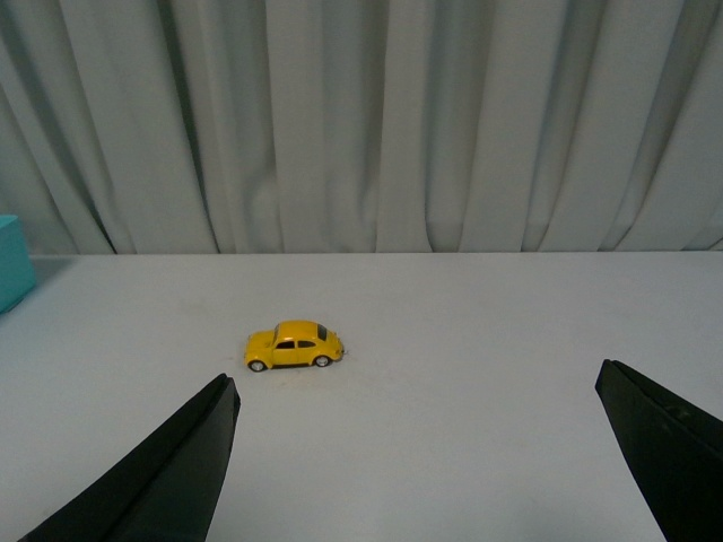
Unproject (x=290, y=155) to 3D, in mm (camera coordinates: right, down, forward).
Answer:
(-92, -157, 583)

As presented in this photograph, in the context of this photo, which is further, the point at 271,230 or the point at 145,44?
the point at 271,230

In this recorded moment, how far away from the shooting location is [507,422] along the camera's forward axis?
1.392ft

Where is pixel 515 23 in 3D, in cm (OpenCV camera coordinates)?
(17.1, -28.2, 49.5)

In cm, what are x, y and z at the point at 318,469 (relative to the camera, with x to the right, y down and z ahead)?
(-3.7, 16.4, 38.2)

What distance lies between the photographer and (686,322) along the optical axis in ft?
1.82

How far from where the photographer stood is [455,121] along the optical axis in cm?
58.1

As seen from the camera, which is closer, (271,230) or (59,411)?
(59,411)

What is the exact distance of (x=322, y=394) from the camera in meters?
0.46

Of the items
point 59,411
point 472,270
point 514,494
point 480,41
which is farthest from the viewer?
point 472,270

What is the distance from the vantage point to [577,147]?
1.889 ft

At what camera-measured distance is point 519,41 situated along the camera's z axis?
0.51 metres

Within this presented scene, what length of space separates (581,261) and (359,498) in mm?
513

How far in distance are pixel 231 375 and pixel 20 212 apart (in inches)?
17.16

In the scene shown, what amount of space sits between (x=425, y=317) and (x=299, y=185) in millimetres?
242

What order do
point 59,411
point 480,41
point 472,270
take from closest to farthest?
1. point 59,411
2. point 480,41
3. point 472,270

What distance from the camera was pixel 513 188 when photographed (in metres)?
0.61

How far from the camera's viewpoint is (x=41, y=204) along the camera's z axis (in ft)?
2.08

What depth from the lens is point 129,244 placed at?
0.69 m

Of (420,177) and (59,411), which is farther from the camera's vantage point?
(420,177)

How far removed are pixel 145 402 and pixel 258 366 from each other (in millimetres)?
116

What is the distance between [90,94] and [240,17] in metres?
0.21

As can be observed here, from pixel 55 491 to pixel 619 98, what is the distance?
0.71m
